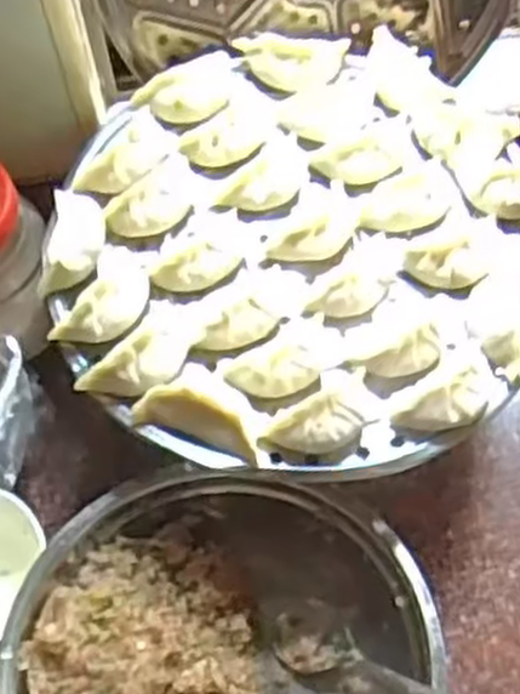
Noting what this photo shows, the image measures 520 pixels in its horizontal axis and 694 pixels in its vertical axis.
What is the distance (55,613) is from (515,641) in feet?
0.934

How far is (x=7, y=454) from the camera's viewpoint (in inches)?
22.35

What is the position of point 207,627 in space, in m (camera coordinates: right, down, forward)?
(-0.031, 0.169, 0.548)

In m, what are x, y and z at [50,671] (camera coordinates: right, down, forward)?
(-0.118, 0.183, 0.513)

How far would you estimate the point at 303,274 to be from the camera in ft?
1.853

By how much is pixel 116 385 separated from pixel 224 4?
0.950 feet

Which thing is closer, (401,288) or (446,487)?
(401,288)

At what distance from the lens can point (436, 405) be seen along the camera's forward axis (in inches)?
19.76

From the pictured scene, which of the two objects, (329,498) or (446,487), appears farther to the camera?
(446,487)

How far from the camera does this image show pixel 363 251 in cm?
57.4

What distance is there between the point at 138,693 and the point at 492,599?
0.234 metres

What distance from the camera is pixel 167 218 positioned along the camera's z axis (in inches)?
22.88

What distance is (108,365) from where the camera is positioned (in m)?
0.517

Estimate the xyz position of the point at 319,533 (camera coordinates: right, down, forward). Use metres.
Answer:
(0.037, 0.117, 0.578)

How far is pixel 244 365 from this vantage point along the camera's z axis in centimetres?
51.9

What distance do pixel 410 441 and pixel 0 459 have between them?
0.246m

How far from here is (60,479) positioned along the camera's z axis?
0.637 metres

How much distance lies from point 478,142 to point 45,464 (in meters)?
0.355

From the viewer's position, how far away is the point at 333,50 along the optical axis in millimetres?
633

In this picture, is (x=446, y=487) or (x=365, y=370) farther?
(x=446, y=487)

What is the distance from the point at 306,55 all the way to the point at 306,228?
0.136m
